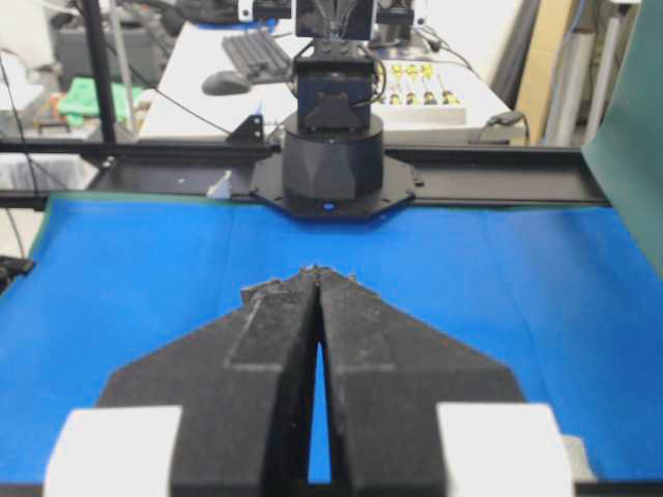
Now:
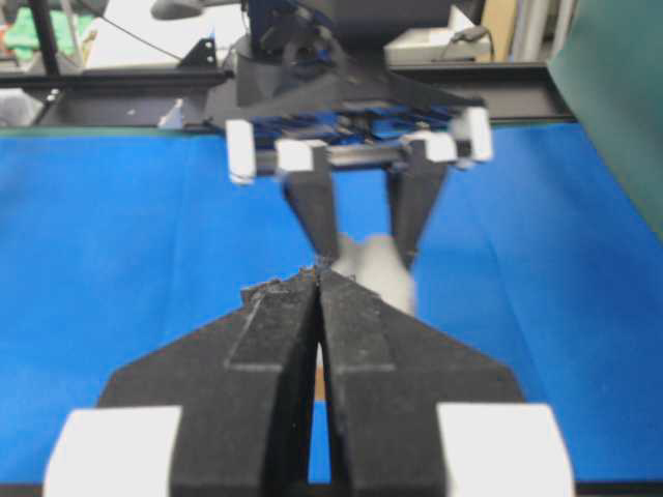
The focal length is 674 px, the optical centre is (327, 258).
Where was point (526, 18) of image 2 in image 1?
[560, 103]
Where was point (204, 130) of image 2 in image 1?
[250, 201]
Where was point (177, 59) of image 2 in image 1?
[226, 133]
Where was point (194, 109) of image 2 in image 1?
[241, 180]
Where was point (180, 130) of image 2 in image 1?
[227, 200]
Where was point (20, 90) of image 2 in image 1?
[77, 156]
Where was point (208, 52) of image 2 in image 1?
[256, 127]
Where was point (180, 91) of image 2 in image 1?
[229, 163]
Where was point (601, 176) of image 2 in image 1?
[633, 259]
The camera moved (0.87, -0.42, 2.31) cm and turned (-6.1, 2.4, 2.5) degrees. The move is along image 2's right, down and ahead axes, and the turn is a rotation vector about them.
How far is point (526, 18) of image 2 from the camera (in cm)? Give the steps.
Same point in image 1: (560, 103)
Lens distortion: small
Without the rotation = (560, 103) rotated by (6.1, -2.4, -2.5) degrees = (527, 18)
Parallax in x = 527 - 526 = 1 px, too small to triangulate
Estimated depth: about 270.7 cm
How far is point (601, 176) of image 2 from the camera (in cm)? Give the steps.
Same point in image 1: (633, 259)
Lens distortion: small
Without the rotation = (633, 259) rotated by (6.1, -2.4, -2.5) degrees = (600, 175)
Parallax in x = 600 - 601 = -1 px, too small to triangulate
Estimated depth: about 71.5 cm
